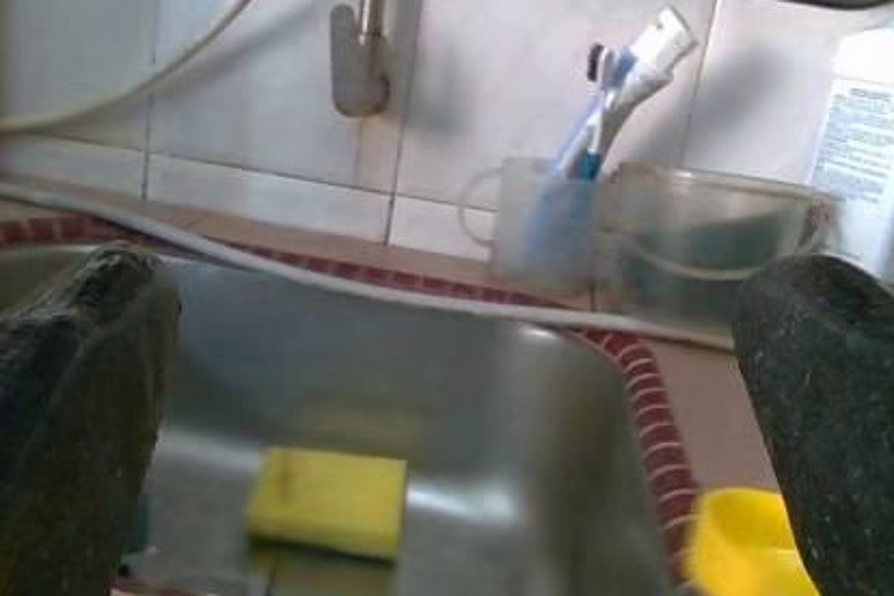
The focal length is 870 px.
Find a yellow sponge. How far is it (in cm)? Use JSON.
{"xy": [324, 499], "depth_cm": 53.1}
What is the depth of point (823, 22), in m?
0.546
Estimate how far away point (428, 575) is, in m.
0.513
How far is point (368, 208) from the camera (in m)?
0.627
